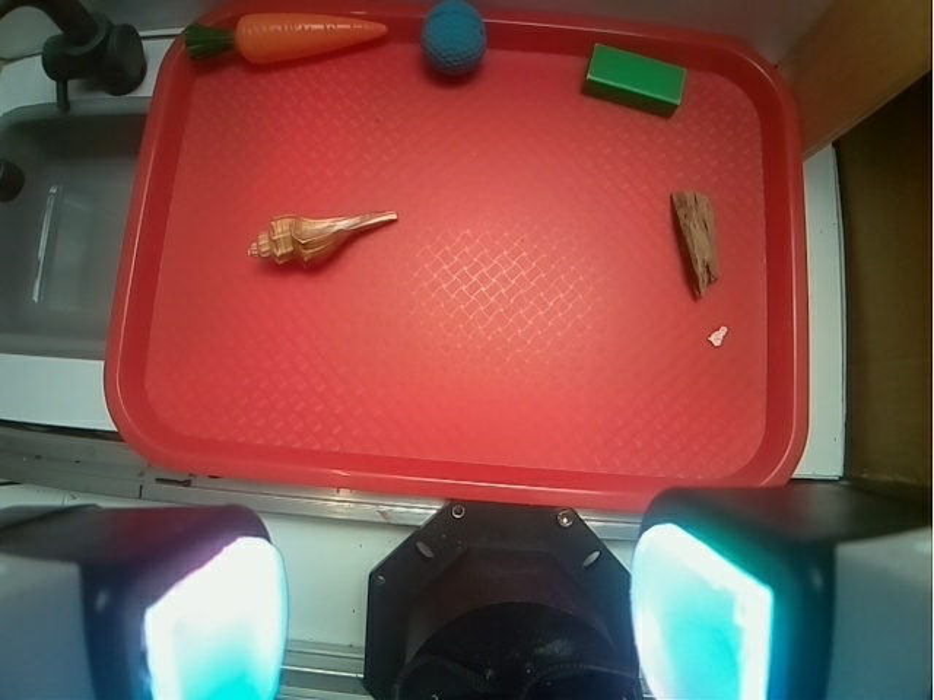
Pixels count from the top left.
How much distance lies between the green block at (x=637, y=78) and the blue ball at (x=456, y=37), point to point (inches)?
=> 4.6 in
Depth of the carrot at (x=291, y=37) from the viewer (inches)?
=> 11.7 in
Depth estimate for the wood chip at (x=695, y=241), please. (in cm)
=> 27.6 cm
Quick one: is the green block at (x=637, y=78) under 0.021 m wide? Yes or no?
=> no
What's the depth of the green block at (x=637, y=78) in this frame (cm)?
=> 29.1 cm
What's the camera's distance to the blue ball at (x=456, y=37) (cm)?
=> 28.0 cm
